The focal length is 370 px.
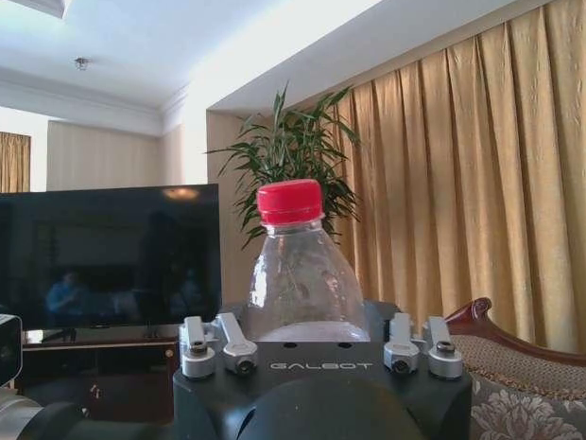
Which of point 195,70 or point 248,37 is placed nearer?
point 248,37

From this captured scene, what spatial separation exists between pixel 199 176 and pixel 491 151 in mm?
2004

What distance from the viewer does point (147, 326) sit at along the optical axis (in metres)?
2.594

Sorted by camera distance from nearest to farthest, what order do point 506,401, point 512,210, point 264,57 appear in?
point 506,401 → point 512,210 → point 264,57

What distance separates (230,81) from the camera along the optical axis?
2.584 meters

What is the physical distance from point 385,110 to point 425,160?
49.6cm

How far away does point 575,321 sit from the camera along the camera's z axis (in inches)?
69.40

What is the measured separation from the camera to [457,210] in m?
2.221

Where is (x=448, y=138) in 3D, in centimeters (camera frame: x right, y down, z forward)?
(95.0, -49.8, 226.7)

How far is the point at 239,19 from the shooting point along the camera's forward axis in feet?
7.077

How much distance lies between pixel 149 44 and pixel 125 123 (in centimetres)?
108.9

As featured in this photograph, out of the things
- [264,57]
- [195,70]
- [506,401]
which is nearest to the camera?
[506,401]

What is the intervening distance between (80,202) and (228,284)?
1.180 m

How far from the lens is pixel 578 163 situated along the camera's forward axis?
1.788 m

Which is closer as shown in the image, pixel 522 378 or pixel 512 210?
pixel 522 378

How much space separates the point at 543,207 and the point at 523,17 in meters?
1.031

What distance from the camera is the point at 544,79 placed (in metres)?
1.900

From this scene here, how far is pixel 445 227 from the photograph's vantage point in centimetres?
226.7

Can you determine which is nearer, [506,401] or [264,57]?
[506,401]

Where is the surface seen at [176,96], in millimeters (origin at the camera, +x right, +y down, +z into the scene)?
(-991, -1044, 3136)

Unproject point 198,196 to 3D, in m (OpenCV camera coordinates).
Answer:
(-0.660, -0.164, 2.567)

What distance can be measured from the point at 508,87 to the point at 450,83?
0.346 m

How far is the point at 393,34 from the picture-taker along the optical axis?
1.999m
